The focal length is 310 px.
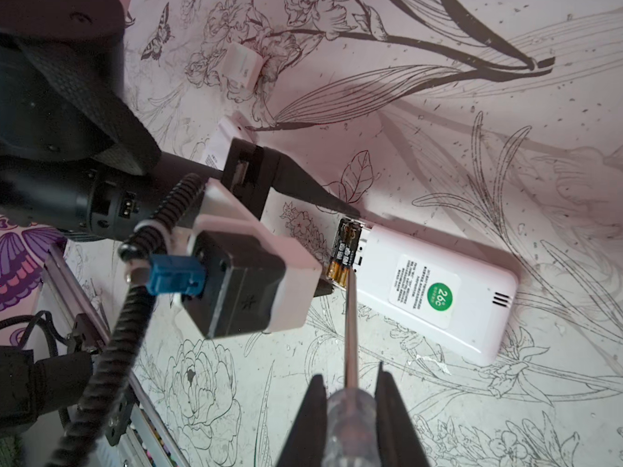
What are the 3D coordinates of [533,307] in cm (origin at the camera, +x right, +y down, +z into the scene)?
(12.9, 4.0, 17.0)

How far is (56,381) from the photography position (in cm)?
44.6

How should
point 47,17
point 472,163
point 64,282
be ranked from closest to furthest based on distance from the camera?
1. point 47,17
2. point 472,163
3. point 64,282

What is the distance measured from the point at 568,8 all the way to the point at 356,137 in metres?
0.154

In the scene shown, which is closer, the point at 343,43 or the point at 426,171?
the point at 426,171

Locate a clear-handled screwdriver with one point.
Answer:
[348, 424]

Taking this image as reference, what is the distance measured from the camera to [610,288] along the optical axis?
0.484 ft

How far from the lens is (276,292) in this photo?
127 millimetres

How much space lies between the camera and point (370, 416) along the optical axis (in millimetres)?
76

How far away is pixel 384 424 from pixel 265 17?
0.372m

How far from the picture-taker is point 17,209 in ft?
0.587

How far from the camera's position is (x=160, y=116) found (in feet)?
1.496

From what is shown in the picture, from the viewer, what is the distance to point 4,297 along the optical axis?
674 millimetres

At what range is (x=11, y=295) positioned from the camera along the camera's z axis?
0.680m

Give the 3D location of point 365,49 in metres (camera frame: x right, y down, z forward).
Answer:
(0.046, -0.144, 0.250)

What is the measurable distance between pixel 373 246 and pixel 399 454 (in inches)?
6.42
